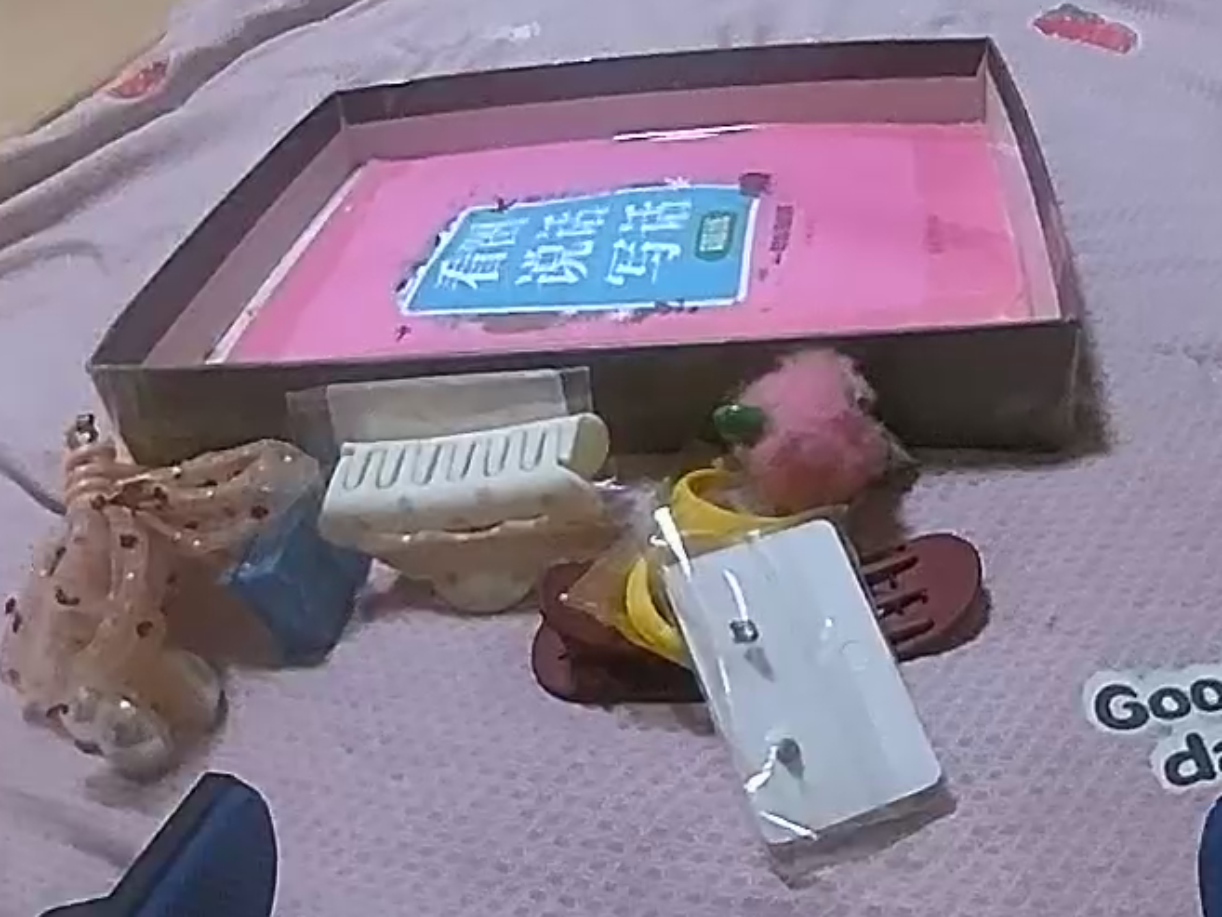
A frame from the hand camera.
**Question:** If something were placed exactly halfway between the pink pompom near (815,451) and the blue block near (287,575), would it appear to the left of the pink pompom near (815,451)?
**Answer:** yes

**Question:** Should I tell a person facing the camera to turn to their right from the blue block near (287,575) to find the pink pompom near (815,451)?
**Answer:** no

